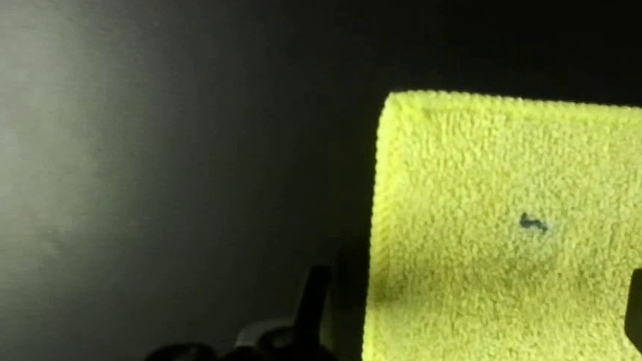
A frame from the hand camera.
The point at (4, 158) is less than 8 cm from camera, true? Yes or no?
no
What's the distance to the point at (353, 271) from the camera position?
16.9 cm
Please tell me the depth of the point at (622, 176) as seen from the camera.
15.2 cm
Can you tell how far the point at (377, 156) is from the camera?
15.9 cm
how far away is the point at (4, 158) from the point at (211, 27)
7.3 cm
